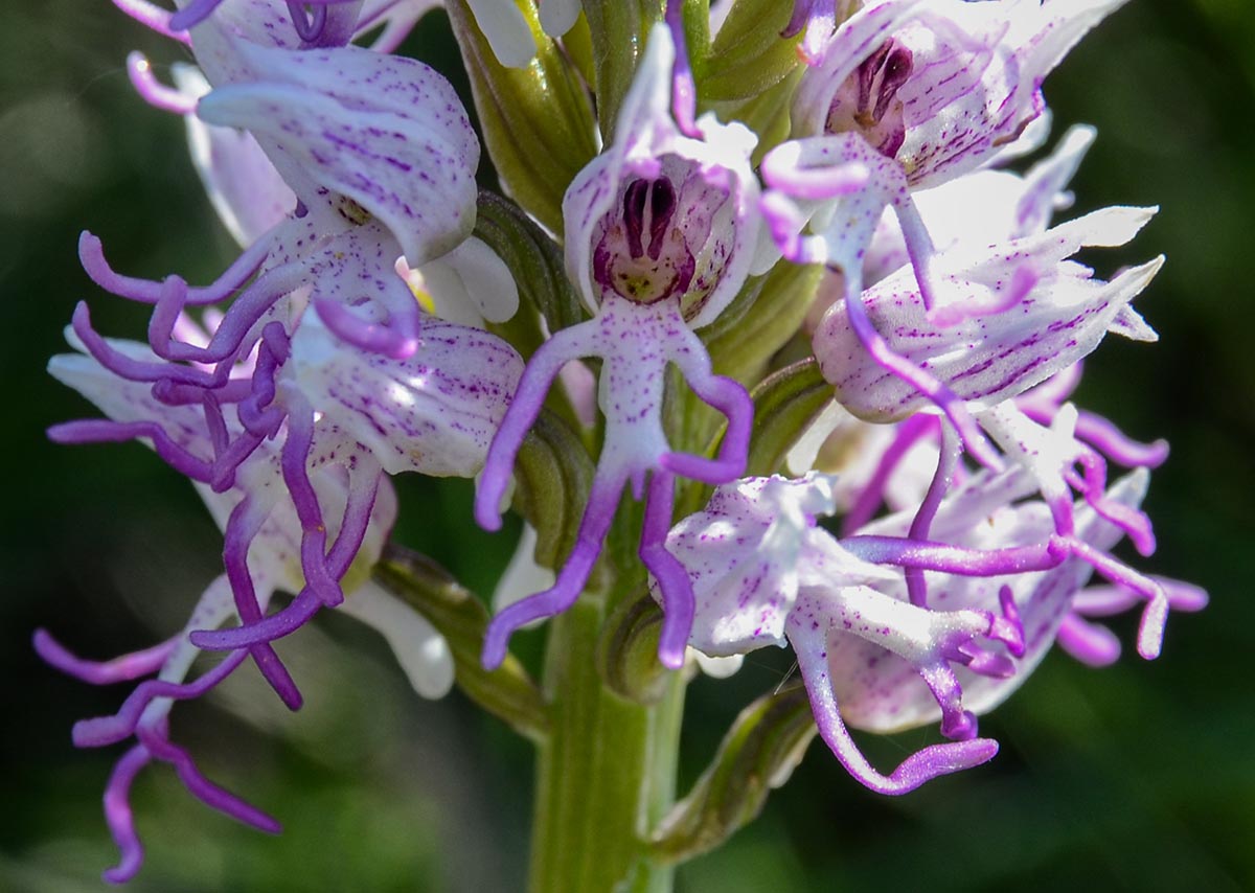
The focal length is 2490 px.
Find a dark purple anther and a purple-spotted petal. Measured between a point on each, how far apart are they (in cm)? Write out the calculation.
Dark purple anther: at (881, 81), depth ≈ 11.1 cm
Purple-spotted petal: at (989, 337), depth ≈ 10.9 cm
Difference in the image plane ≈ 1.2 cm
Depth difference = 11.1 − 10.9 = 0.2 cm
Distance = √(difference in the image plane² + depth difference²) = √(1.2² + 0.2²) = 1.2 cm
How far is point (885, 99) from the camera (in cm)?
11.1
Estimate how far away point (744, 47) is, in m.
0.114
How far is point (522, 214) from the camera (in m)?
0.116
